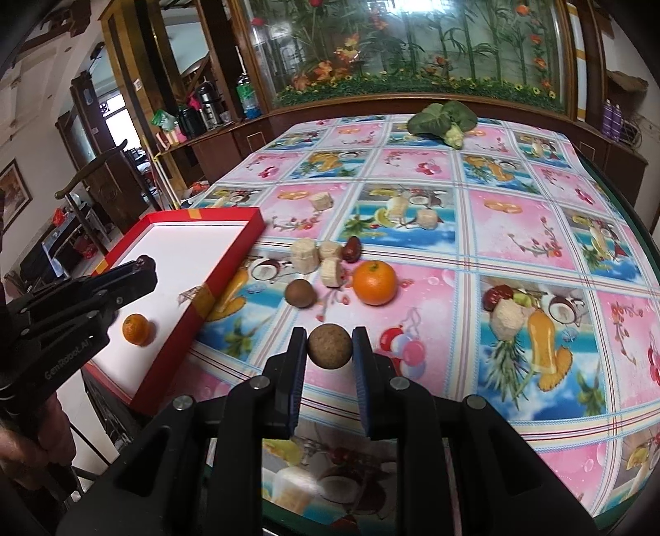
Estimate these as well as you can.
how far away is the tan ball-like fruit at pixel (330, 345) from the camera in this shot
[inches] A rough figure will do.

4

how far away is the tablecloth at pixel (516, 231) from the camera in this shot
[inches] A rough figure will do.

9

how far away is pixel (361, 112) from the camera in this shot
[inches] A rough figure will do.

45

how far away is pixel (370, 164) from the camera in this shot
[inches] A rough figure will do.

15

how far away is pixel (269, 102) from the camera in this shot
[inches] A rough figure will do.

51

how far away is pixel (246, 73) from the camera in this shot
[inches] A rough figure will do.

44

